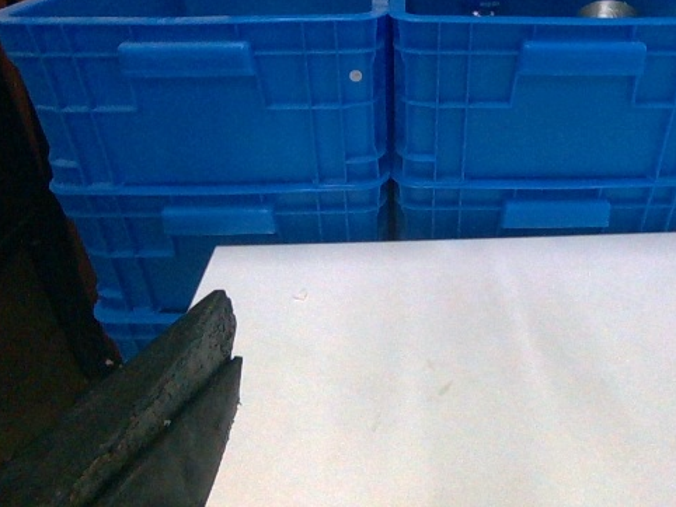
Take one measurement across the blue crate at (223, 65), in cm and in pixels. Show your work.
Physical size ≈ 29.2 cm
Endpoints: (20, 68), (385, 64)
Size in the image = √((385 − 20)² + (68 − 64)²) = 365 px
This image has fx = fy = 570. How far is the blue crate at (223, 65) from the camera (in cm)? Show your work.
Depth = focal length × physical size ÷ size in the image = 570 × 29.2 ÷ 365 = 45.6 cm
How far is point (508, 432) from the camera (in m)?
0.36
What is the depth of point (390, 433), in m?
0.36
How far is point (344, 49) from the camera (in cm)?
45.6
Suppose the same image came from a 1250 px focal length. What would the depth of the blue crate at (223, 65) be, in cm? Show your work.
Depth = focal length × physical size ÷ size in the image = 1250 × 29.2 ÷ 365 = 100.0 cm
